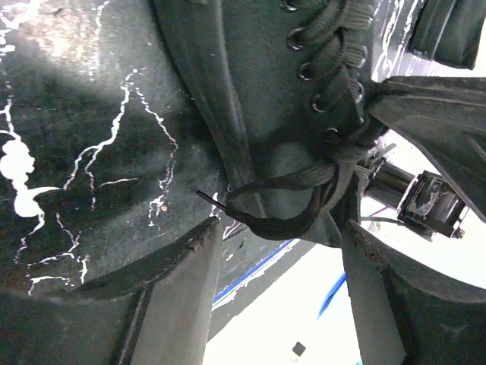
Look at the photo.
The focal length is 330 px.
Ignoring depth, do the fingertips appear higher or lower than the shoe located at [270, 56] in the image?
Lower.
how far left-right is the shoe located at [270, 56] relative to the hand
Left 0.003 meters.
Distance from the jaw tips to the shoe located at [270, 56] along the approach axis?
0.034 meters.
